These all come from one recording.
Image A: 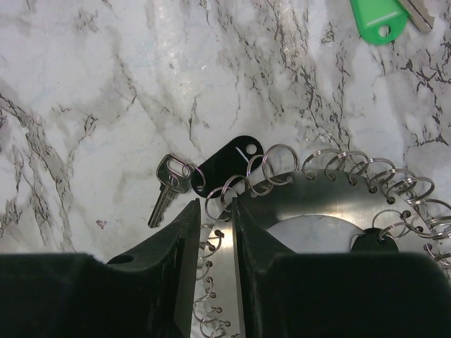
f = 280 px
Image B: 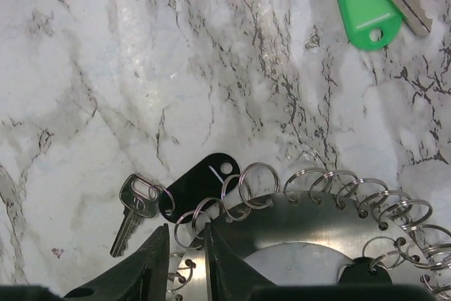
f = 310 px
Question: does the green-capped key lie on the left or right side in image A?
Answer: right

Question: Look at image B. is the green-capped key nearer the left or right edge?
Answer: right

